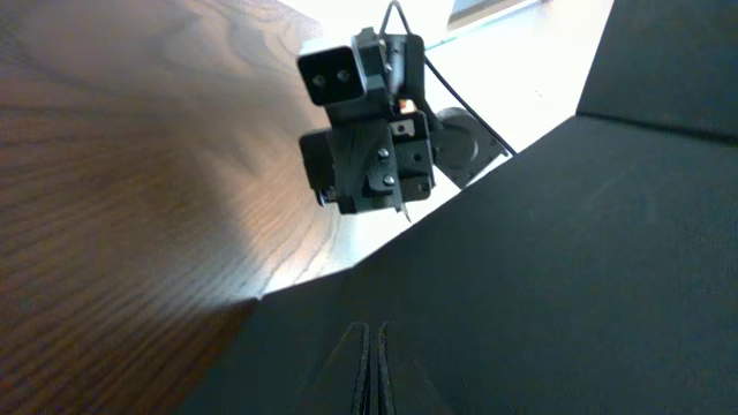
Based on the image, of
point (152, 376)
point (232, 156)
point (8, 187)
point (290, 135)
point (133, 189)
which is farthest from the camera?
point (290, 135)

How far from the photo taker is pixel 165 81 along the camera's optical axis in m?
0.271

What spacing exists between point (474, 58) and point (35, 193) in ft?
5.870

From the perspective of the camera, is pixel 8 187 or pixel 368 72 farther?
pixel 368 72

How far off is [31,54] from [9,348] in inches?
5.45

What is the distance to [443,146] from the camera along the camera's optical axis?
0.330m

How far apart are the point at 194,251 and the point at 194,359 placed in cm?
6.8

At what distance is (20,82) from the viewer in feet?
0.567

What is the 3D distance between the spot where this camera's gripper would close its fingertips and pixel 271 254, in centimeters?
26.0

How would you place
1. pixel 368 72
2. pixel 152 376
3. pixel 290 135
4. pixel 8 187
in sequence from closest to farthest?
pixel 8 187 < pixel 152 376 < pixel 368 72 < pixel 290 135

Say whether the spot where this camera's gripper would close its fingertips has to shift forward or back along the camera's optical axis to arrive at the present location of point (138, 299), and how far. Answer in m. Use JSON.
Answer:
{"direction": "forward", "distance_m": 0.101}

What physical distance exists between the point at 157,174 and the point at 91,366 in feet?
0.386

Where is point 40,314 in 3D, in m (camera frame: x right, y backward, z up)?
(-0.135, -0.151, -0.043)

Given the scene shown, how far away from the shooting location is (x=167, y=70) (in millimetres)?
278

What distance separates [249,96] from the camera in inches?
15.57

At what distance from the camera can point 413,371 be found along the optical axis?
6.7 centimetres

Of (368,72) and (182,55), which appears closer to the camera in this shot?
(368,72)

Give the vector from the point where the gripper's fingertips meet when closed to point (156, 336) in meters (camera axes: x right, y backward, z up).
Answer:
(-0.115, -0.103, -0.035)

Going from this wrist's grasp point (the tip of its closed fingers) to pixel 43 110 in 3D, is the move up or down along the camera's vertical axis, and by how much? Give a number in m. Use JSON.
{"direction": "up", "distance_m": 0.081}

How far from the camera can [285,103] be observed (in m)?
0.491

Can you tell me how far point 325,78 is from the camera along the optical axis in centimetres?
25.7

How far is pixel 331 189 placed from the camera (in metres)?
0.315

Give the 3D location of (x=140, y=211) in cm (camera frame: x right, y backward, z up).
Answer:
(-13.4, -21.4, -0.2)

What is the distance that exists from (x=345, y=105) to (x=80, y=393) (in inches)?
8.70

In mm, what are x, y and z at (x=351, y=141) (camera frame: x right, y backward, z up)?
(-14, -257, 46)

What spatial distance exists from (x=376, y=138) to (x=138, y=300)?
0.564 feet
